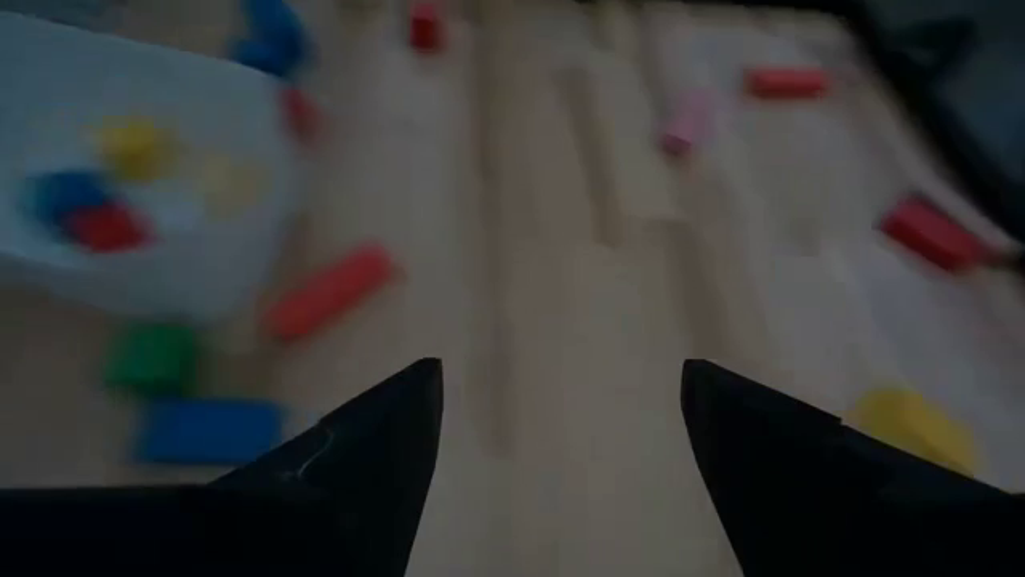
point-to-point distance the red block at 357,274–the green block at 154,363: 11.0 cm
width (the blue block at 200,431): 3.1 cm
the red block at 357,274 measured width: 2.6 cm
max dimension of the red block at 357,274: 7.8 cm
